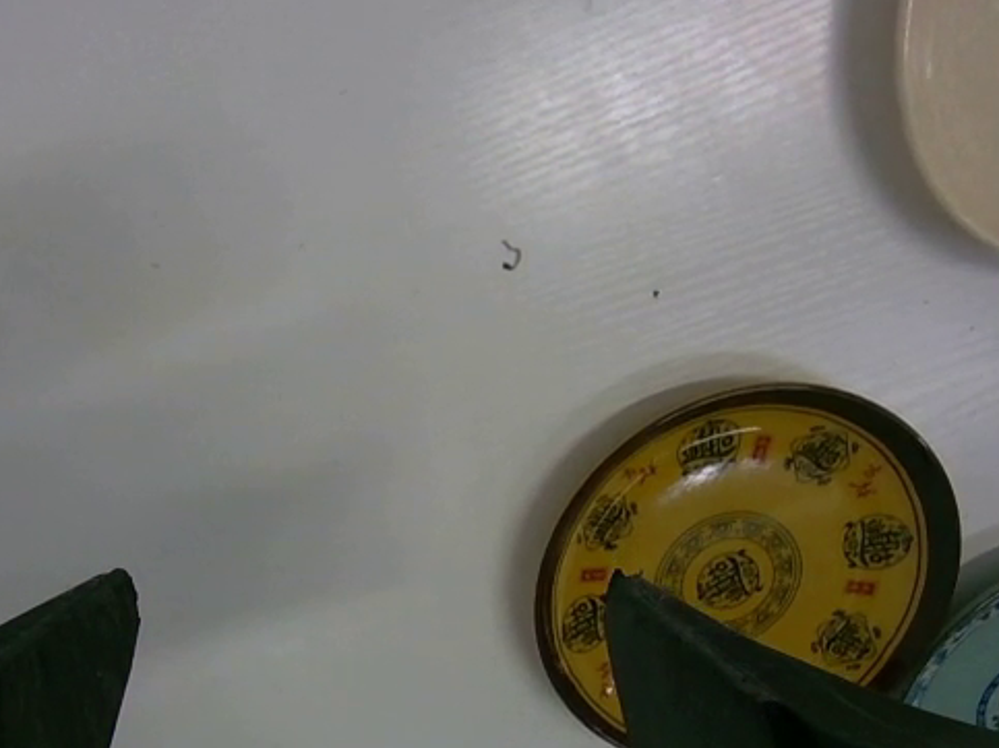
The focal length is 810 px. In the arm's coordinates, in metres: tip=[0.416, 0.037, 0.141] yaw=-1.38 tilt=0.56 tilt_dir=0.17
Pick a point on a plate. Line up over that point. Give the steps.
Plate: pixel (784, 507)
Where the gripper would land: (377, 431)
Offset right in the picture ≈ 0.145 m
Offset up in the picture ≈ -0.029 m
Picture right, in the arm's axes = (cos(yaw), sin(yaw)) = (cos(-1.38), sin(-1.38)) = (0.190, -0.982)
Picture up, in the arm's axes = (-sin(yaw), cos(yaw)) = (0.982, 0.190)
Move = offset right * picture right + offset up * picture up = 0.145 * (0.190, -0.982) + (-0.029) * (0.982, 0.190) = (-0.001, -0.148) m
Target = tip + move = (0.416, 0.037) + (-0.001, -0.148) = (0.415, -0.111) m
Distance to move = sqrt((-0.001)^2 + (-0.148)^2) = 0.148 m
Lined up already (within 0.02 m)? 0.148 >= 0.02, so no
